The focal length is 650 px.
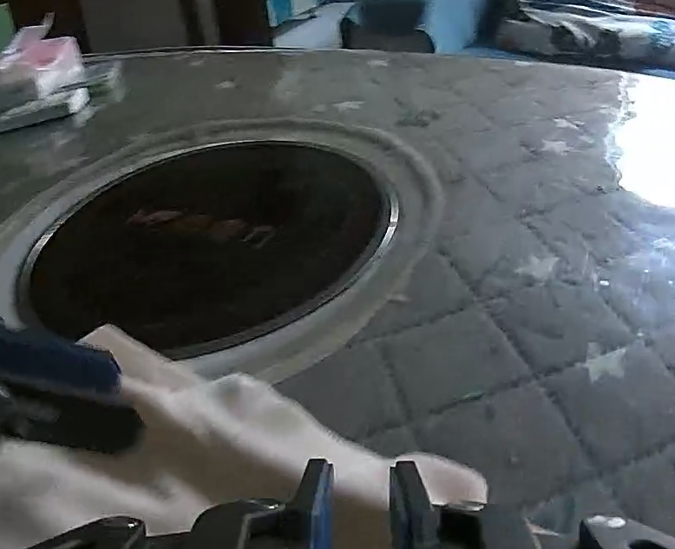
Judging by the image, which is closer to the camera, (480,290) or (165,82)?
(480,290)

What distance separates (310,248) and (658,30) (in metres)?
1.56

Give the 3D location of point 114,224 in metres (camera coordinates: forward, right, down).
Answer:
(0.421, -0.152, -0.035)

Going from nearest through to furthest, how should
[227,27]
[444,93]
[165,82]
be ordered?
1. [444,93]
2. [165,82]
3. [227,27]

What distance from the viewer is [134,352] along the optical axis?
28.1cm

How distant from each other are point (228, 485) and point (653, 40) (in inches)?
66.05

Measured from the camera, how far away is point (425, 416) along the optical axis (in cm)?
24.9

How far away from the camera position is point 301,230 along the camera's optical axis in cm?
38.3

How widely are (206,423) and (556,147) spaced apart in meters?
0.32

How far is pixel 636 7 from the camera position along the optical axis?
62.10 inches

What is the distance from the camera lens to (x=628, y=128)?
1.451ft

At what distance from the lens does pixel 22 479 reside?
0.21 meters

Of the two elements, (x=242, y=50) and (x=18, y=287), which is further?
(x=242, y=50)

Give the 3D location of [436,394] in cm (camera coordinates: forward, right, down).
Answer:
(25.7, 4.0, 4.9)

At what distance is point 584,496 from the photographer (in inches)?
8.12

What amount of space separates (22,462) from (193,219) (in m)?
0.22

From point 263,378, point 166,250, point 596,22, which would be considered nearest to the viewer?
point 263,378

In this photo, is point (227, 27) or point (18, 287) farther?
point (227, 27)

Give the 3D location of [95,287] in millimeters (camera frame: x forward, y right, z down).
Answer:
(360, -142, 6)

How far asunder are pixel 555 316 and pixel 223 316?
0.16 m

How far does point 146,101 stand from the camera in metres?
0.62

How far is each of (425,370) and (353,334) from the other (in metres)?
0.04

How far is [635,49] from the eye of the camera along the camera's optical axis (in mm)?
1482
